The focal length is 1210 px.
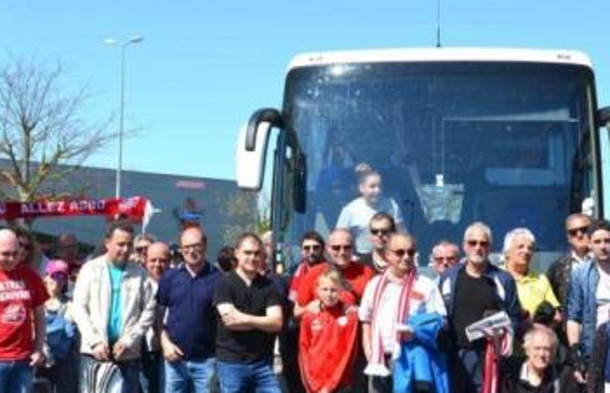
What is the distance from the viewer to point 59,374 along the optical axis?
9.57 meters

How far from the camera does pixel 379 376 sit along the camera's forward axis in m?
8.58

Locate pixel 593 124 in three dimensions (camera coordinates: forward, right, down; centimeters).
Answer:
(990, 236, -59)

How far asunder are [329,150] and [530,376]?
257 cm

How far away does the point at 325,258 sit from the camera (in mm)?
9481

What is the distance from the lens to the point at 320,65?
1029 centimetres

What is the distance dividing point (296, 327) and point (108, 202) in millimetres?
4463

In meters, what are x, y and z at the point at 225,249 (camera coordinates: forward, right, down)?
(10.89, -0.72, 0.48)

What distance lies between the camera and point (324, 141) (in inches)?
394

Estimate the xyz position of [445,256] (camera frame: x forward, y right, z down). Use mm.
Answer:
(8876, 1037, 442)

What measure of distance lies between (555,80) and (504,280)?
6.93 ft

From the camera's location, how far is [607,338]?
844 centimetres

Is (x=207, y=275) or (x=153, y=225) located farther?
(x=153, y=225)

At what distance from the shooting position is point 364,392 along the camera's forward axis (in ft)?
29.2

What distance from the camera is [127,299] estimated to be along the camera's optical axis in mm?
8964

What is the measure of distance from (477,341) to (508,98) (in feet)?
7.41

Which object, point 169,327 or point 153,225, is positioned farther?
point 153,225

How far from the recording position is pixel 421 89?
1002 centimetres

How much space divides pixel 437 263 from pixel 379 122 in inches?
61.3

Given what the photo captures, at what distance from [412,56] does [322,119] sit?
3.03ft
